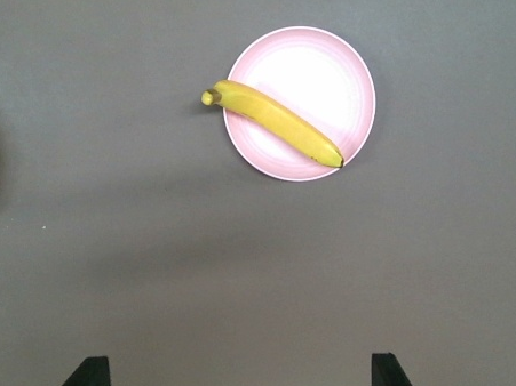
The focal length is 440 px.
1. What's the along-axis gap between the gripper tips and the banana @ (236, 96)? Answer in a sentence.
The banana @ (236, 96) lies ahead of the gripper tips, along the gripper axis, by 38.6 cm.
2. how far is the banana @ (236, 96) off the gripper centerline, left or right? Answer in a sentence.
Lining my fingers up with the banana @ (236, 96) takes a sideways move of 2.7 cm to the left.
